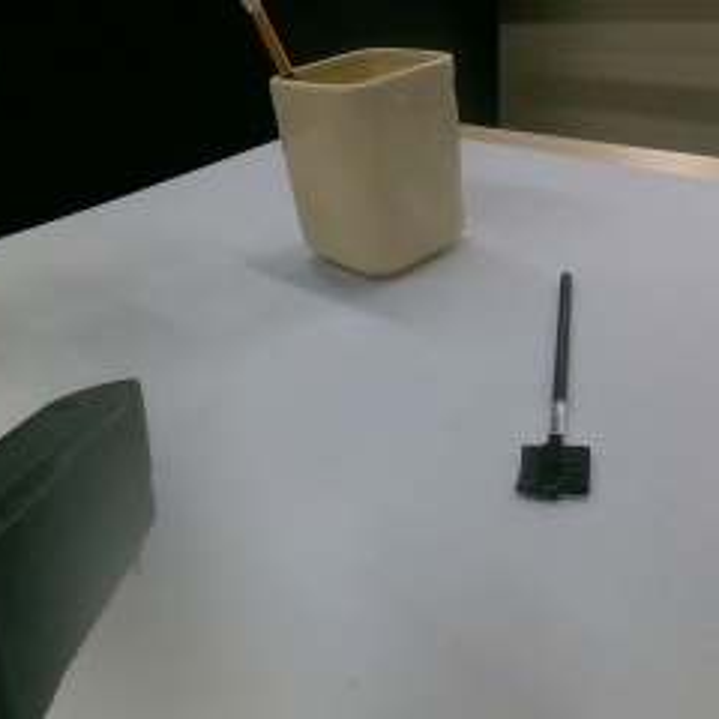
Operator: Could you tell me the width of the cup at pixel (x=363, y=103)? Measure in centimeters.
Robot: 9.5 cm
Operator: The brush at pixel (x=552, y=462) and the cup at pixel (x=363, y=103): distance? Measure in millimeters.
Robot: 198 mm
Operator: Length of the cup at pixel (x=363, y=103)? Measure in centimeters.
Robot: 13.8 cm
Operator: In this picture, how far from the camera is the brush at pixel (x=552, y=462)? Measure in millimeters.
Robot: 235 mm
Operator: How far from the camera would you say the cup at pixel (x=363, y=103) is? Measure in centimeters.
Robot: 32.0 cm
